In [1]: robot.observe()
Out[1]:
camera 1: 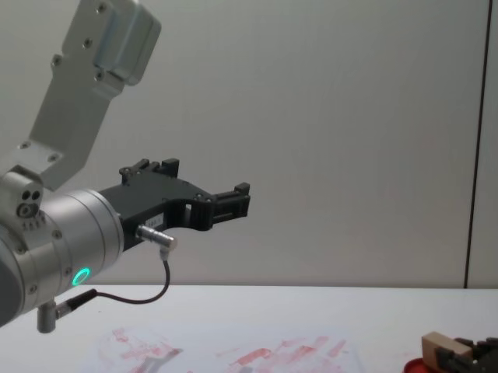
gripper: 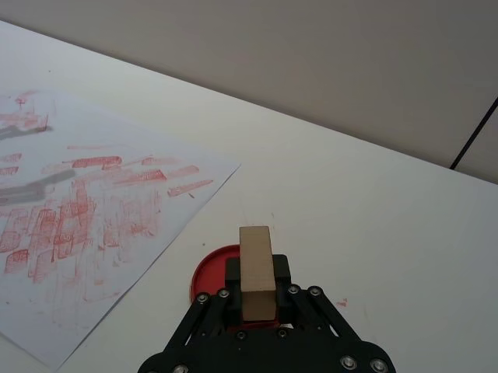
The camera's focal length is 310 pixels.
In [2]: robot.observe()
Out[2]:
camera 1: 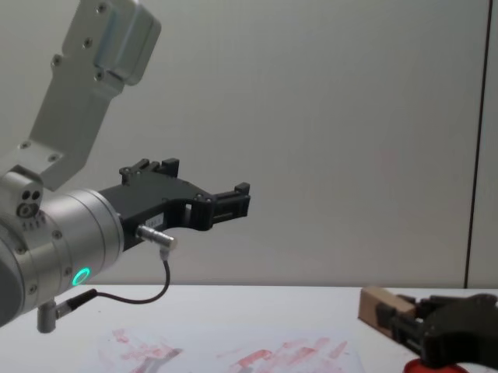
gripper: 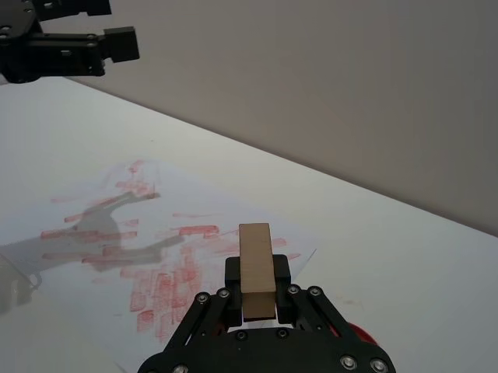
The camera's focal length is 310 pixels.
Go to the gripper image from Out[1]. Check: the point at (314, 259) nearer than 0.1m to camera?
Nope.
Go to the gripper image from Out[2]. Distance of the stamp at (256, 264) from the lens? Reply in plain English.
I'd estimate 0.157m.
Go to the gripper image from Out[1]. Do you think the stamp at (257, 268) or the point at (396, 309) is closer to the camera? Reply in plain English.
The stamp at (257, 268), by the look of it.
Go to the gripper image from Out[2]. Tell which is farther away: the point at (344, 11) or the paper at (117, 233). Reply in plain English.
The point at (344, 11) is deeper.
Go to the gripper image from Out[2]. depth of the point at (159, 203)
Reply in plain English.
Somewhere near 0.357m.
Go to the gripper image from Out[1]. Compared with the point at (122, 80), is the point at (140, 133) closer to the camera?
Yep.
